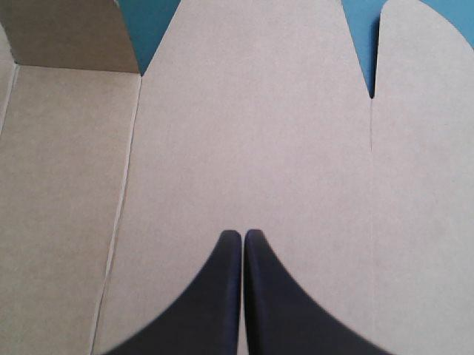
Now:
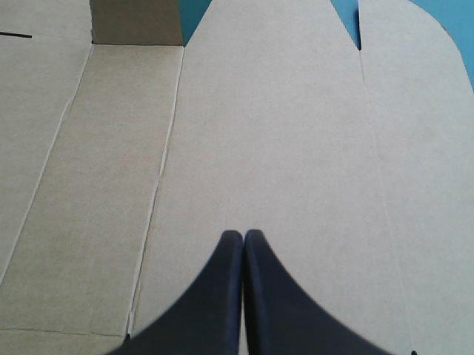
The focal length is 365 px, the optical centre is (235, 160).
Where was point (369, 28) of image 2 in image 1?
[388, 62]
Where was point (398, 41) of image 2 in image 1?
[423, 86]
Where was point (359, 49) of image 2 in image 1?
[372, 95]
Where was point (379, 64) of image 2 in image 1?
[393, 124]
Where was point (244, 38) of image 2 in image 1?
[224, 68]
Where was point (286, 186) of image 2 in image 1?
hidden
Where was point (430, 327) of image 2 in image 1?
out of view
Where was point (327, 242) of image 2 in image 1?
out of view
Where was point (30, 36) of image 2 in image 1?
out of view
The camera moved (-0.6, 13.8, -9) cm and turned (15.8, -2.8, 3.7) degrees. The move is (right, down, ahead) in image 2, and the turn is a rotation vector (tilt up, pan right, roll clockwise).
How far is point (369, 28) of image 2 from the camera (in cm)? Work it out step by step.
Same point in image 1: (388, 62)
Lens distortion: small
With the camera's turn undone = (388, 62) rotated by (-15.8, 2.8, -3.7) degrees = (400, 154)
Shift in y = 154 − 28 = 126 px
Pixels from centre = 154 − 160 = -6 px
Depth = (focal length × move down − pixels from centre × move ahead) ÷ shift = (365 × 13.8 − (-6) × (-9)) ÷ 126 = (5037 − 54) ÷ 126 = 4983 ÷ 126 = 39.5 cm
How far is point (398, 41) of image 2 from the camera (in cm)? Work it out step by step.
Same point in image 1: (423, 86)
Lens distortion: small
With the camera's turn undone = (423, 86) rotated by (-15.8, 2.8, -3.7) degrees = (440, 174)
Shift in y = 174 − 41 = 133 px
Pixels from centre = 174 − 160 = 14 px
Depth = (focal length × move down − pixels from centre × move ahead) ÷ shift = (365 × 13.8 − 14 × (-9)) ÷ 133 = (5037 − (-126)) ÷ 133 = 5163 ÷ 133 = 38.8 cm
